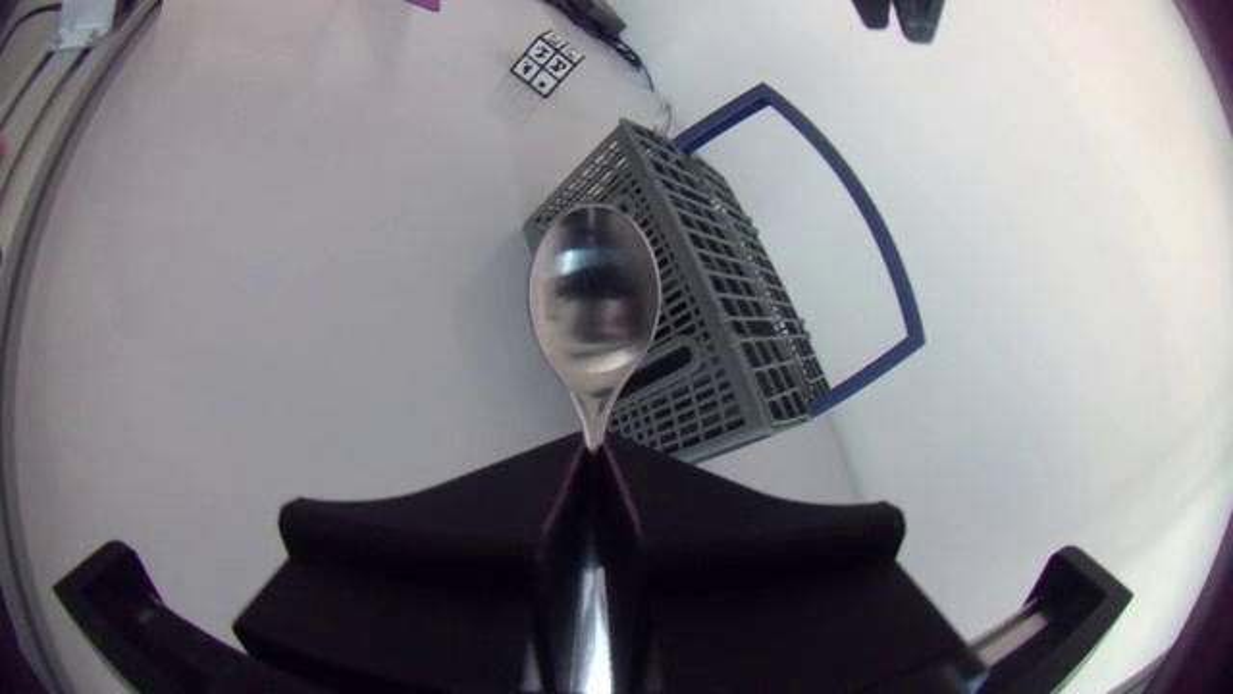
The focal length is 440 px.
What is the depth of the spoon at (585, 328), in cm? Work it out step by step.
Actual size: about 2.6 cm
Edge pixels: (534, 328), (654, 328)
Size in the image = 654 - 534 = 120 px
Depth = focal length * actual size / size in the image = 440 * 2.6 / 120 = 9.5 cm
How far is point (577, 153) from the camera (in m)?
0.469
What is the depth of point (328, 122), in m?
0.246
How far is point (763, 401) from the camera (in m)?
0.209
